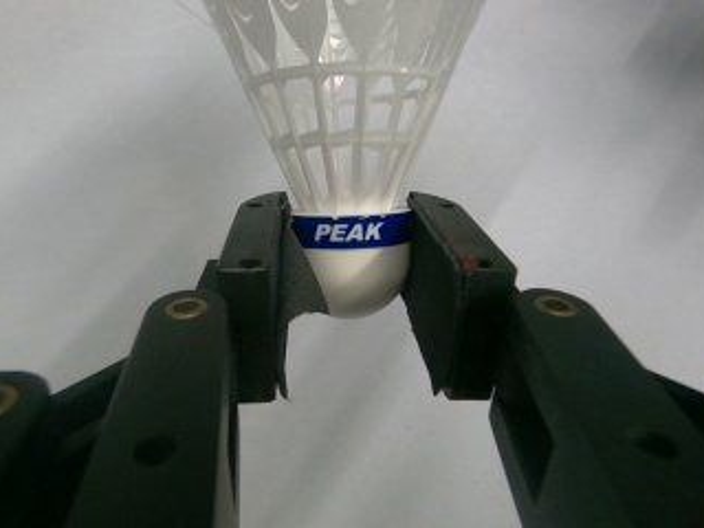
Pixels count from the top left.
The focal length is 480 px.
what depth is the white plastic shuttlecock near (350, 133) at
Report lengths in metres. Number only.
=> 0.08
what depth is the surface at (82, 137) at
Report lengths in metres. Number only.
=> 0.15
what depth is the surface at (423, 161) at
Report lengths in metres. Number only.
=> 0.18
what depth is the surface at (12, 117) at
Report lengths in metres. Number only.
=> 0.15
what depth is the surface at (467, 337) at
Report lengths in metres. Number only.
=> 0.08
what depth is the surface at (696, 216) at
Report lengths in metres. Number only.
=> 0.20
